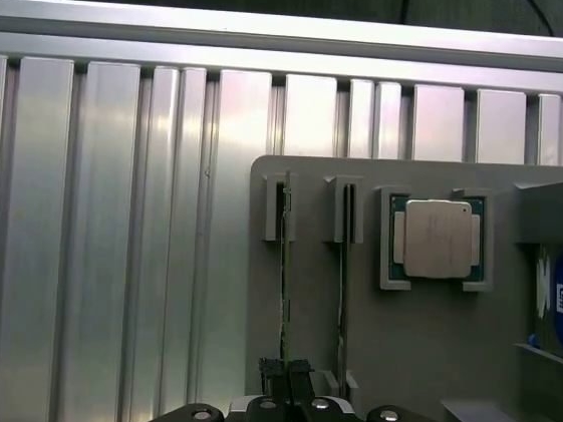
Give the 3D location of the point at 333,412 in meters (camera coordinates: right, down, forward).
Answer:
(0.014, 0.053, 0.103)

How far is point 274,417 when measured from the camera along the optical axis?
0.099 meters

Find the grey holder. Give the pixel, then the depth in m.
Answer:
[427, 350], 0.229 m

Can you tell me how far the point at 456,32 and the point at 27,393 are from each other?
0.339 meters

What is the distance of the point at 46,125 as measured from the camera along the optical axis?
23.0 centimetres

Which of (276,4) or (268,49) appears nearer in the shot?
(268,49)

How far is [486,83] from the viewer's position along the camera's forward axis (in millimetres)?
252

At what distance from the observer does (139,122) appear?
9.30 inches

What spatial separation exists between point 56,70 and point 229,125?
10.9 cm

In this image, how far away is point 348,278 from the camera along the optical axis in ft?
0.710

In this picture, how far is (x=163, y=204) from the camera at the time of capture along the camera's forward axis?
0.763 feet

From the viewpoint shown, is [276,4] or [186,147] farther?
[276,4]

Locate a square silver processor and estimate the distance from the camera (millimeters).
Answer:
(437, 240), 220 millimeters

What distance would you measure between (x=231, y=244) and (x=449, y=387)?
0.152 metres

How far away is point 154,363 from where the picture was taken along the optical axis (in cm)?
22.5

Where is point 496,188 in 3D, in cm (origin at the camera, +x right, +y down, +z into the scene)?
(12.8, -1.3, 24.0)

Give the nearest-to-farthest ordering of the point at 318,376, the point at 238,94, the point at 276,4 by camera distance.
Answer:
the point at 318,376 → the point at 238,94 → the point at 276,4

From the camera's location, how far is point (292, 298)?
0.225 metres

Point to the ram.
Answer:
(283, 281)

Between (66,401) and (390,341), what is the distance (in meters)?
0.192
